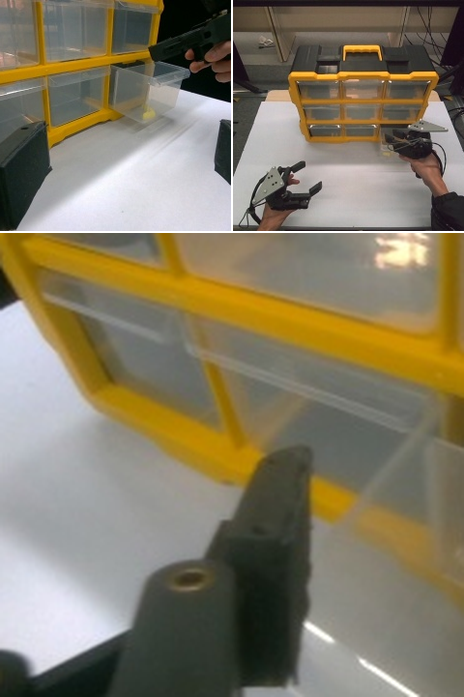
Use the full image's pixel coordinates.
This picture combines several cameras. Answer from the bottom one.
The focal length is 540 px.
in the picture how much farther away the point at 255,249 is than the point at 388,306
2.9 centimetres
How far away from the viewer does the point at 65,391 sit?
41.6 centimetres
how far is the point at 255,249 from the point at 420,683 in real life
17.3 centimetres
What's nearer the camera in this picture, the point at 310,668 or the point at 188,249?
the point at 310,668
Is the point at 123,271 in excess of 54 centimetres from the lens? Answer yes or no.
no
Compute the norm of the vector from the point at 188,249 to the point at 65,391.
22.8 centimetres
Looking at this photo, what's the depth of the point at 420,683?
20.2 centimetres
